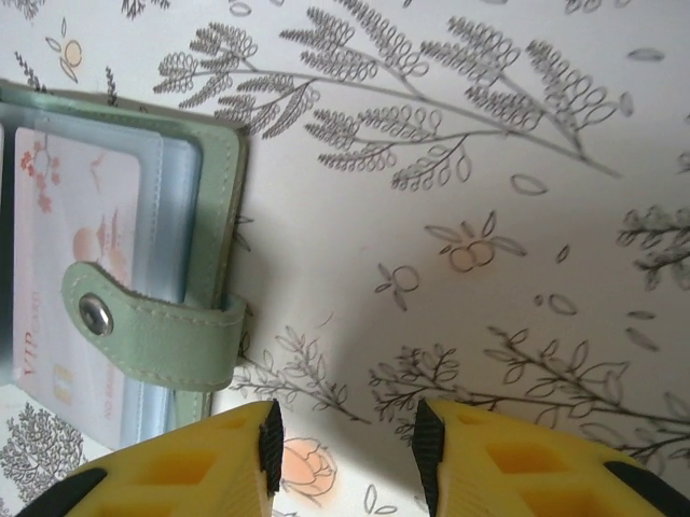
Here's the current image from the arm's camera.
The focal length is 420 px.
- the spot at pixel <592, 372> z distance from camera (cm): 7.9
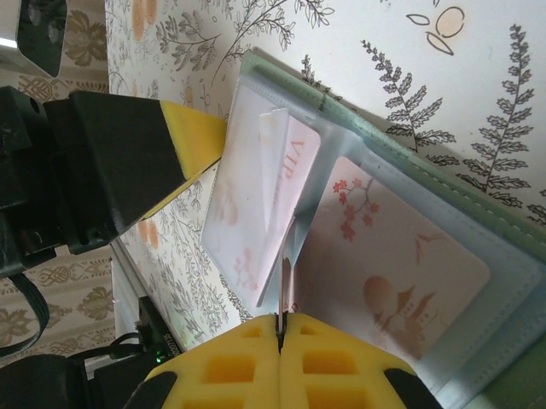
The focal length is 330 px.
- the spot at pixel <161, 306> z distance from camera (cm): 33.7
